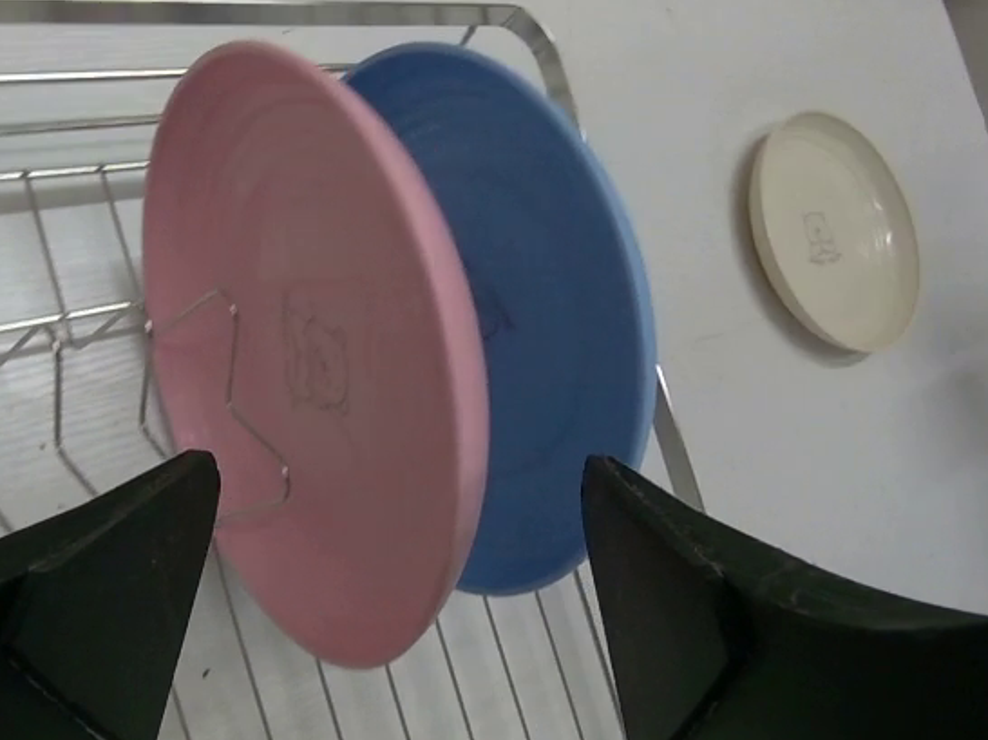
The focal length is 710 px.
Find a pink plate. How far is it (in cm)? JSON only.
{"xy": [295, 221], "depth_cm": 22.1}
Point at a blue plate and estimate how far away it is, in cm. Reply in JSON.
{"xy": [532, 210], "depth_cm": 21.8}
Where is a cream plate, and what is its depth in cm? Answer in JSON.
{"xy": [835, 234], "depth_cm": 58.3}
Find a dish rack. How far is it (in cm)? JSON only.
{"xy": [6, 400], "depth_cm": 29.7}
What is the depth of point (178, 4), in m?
0.255
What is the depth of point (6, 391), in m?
0.298
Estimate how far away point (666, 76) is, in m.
0.525
